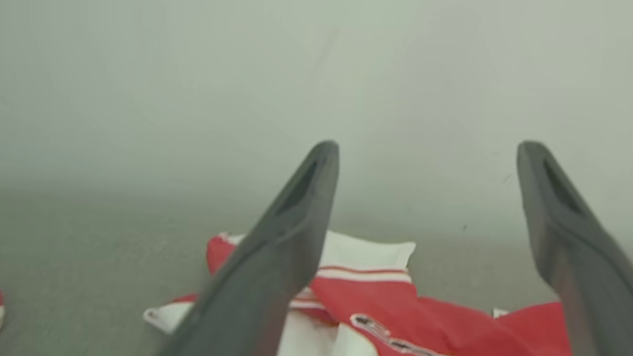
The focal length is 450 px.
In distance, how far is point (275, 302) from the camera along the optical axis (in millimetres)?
77

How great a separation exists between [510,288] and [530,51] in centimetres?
25.2

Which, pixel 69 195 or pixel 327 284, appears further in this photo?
pixel 69 195

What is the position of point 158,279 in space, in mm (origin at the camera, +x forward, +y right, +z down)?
(346, -102, 66)

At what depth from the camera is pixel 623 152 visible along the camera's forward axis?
52.3cm

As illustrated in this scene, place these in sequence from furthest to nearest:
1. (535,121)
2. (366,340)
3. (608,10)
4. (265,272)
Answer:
(535,121) → (608,10) → (366,340) → (265,272)

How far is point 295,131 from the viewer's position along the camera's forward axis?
0.51 m

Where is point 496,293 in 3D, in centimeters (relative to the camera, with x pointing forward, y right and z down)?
(37.5, 15.0, 9.9)

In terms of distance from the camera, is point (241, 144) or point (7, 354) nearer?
point (7, 354)

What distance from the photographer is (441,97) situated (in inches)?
18.97

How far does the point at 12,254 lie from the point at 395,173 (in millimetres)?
349

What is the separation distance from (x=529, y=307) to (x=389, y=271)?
0.359ft

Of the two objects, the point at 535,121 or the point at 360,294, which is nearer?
the point at 360,294

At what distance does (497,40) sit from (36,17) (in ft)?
1.44

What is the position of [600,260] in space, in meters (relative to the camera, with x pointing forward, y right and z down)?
(0.065, 0.043, 0.014)

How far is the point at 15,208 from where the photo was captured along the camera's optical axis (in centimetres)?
39.7

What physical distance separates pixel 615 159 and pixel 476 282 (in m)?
0.31

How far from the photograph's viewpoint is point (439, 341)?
268 millimetres

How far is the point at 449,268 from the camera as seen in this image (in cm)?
39.6

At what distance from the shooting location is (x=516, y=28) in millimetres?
434

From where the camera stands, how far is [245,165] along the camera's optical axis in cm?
53.3

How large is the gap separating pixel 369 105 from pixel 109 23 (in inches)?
10.10

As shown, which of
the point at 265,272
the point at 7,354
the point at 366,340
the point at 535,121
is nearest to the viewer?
the point at 265,272
